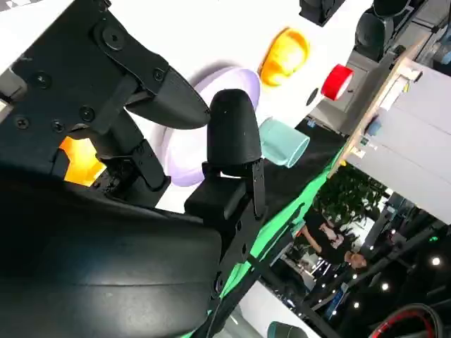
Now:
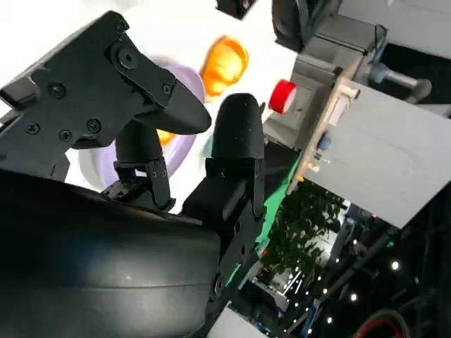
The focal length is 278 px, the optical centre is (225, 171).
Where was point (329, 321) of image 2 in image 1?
[356, 306]
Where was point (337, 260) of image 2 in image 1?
[371, 248]
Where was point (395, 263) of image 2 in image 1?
[436, 259]
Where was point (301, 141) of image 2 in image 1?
[349, 126]
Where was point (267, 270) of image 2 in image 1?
[297, 249]
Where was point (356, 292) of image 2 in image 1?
[388, 282]
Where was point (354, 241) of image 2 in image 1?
[393, 231]
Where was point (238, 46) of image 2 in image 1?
[301, 37]
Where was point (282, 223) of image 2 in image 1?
[318, 205]
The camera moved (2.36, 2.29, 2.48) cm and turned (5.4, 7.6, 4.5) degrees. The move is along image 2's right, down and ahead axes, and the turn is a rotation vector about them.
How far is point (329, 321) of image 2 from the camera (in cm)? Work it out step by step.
Same point in image 1: (356, 306)
Lens distortion: small
With the camera's turn undone = (356, 306) rotated by (-5.4, -7.6, -4.5) degrees = (329, 322)
Parallax in y = 322 - 321 = 1 px, too small to triangulate
Depth by eye ≈ 454.2 cm
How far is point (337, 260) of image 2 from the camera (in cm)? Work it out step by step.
Same point in image 1: (371, 248)
Lens distortion: small
With the camera's turn undone = (371, 248) rotated by (-5.4, -7.6, -4.5) degrees = (336, 261)
Parallax in x = 336 - 337 = -1 px, too small to triangulate
Depth by eye ≈ 465.8 cm
